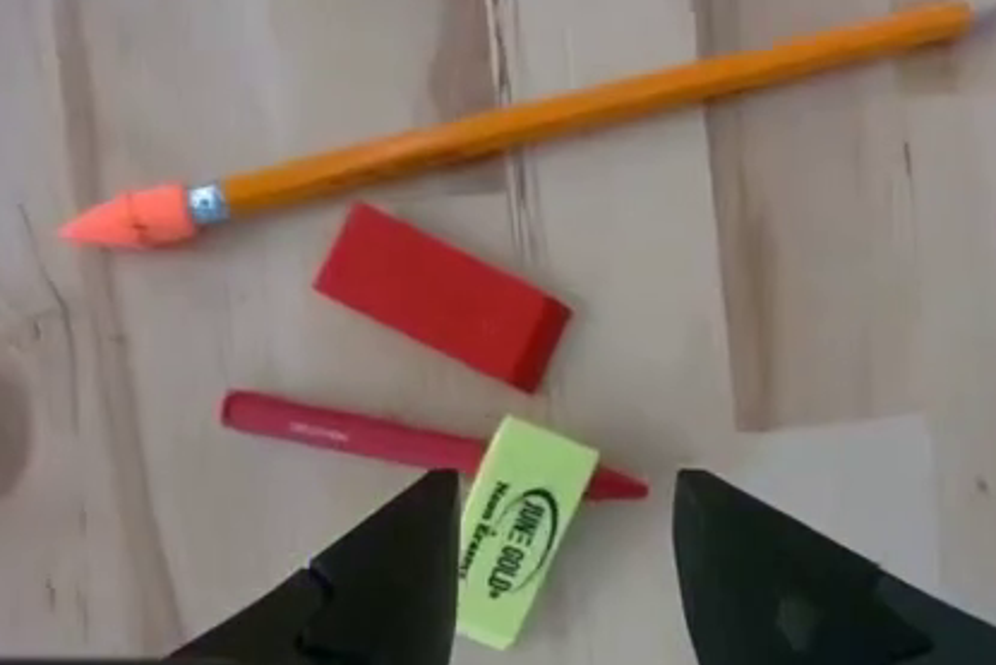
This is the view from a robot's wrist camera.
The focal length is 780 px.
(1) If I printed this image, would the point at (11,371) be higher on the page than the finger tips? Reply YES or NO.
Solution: YES
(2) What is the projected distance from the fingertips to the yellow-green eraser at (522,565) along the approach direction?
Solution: around 3.5 cm
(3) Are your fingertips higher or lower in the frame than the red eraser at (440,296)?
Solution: lower
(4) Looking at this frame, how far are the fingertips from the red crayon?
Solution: around 6.8 cm
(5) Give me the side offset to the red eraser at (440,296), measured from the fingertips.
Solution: 2.4 cm left
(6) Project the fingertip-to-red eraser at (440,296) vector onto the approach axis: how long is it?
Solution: around 5.8 cm
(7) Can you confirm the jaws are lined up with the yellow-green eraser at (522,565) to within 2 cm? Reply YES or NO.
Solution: NO
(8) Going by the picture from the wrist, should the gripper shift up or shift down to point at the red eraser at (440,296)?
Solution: up
